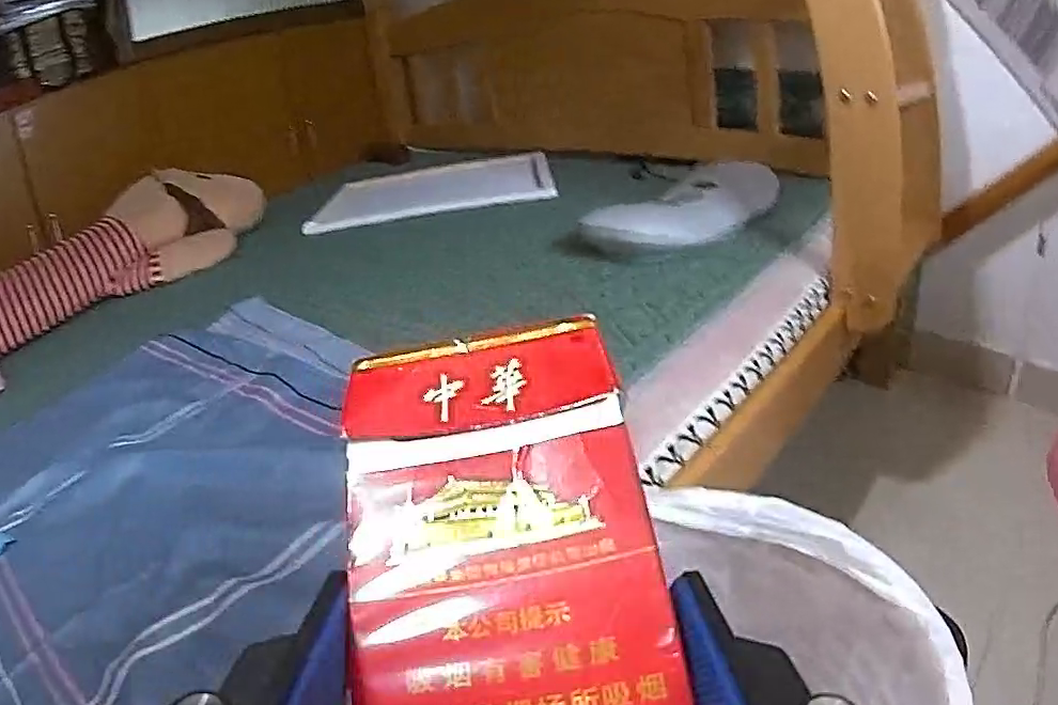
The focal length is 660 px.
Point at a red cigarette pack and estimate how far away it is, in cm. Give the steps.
Location: (508, 559)
Edges: (348, 593), (654, 538)
Size in the image = sqrt((654 - 348)^2 + (593 - 538)^2) = 311 px
Physical size ≈ 5.4 cm
Depth = focal length * physical size / size in the image = 660 * 5.4 / 311 = 11.5 cm
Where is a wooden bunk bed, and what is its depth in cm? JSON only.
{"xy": [860, 89], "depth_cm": 59.9}
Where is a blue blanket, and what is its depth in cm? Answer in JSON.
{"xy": [37, 569], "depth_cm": 45.5}
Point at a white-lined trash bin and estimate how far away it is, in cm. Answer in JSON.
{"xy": [914, 623], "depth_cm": 25.4}
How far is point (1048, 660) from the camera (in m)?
0.605
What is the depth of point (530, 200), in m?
1.180
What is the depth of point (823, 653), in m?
0.325
